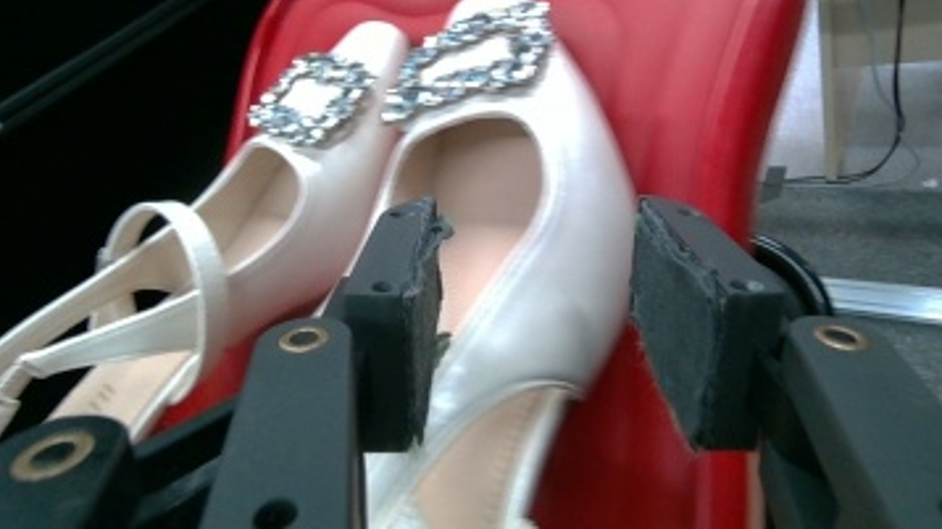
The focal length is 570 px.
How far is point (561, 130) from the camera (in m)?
0.15
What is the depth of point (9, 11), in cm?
93.4
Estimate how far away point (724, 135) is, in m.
0.16
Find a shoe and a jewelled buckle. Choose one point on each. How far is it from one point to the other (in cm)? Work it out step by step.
Shoe: pixel (285, 261), depth ≈ 20.5 cm
Jewelled buckle: pixel (309, 130), depth ≈ 21.1 cm
Gap across the image ≈ 4.8 cm
Depth gap = 21.1 - 20.5 = 0.6 cm
Straight-line distance = sqrt(gap across the image^2 + depth gap^2) = sqrt(4.8^2 + 0.6^2) = 4.8 cm
